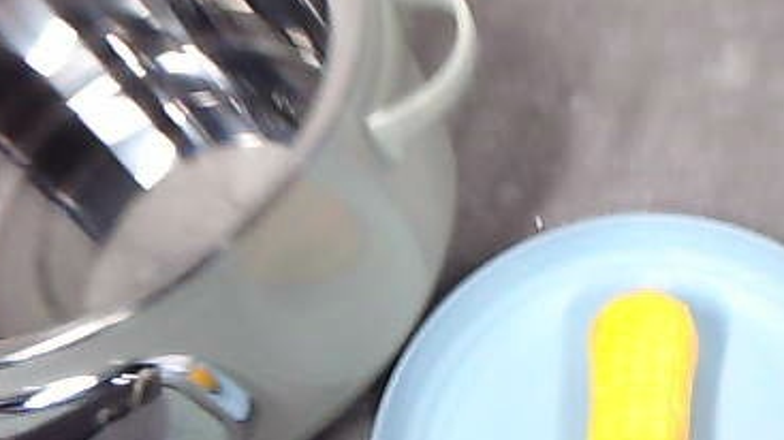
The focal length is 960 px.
1. Coming at the corn from the side opposite the gripper: is that from the right or left in the image?
A: left
B: right
B
2. From the camera's view, if a tape measure were pulled out from the corn to reach the gripper, which way would it extend, right or left?
A: right
B: left
B
